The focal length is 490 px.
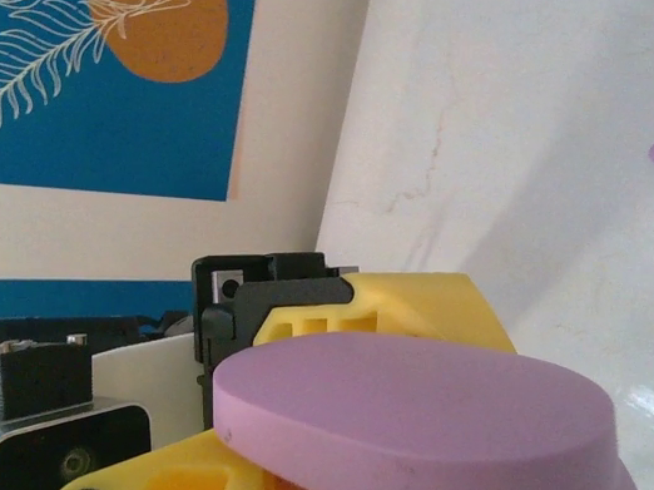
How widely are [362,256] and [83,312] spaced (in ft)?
1.272

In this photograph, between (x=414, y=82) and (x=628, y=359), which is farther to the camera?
(x=414, y=82)

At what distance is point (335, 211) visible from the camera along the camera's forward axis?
0.680 m

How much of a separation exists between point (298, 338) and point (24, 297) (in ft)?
2.139

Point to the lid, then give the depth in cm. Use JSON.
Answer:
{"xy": [412, 412], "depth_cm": 5.9}

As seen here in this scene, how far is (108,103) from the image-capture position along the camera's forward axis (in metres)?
0.583

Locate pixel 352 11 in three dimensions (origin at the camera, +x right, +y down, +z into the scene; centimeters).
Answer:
(3.4, -31.6, 67.7)

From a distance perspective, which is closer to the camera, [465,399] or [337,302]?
[465,399]

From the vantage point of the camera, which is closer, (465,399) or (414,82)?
(465,399)

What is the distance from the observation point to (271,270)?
0.163 meters

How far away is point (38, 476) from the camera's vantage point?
0.104m

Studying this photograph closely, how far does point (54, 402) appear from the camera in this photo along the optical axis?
11.9cm

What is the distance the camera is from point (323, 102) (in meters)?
0.705

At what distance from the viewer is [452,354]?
0.078 m

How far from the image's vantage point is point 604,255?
34.6 centimetres

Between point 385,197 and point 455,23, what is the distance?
0.631 feet

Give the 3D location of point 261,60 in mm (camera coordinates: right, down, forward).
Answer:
(-86, -240, 646)

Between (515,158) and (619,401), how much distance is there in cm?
20.1
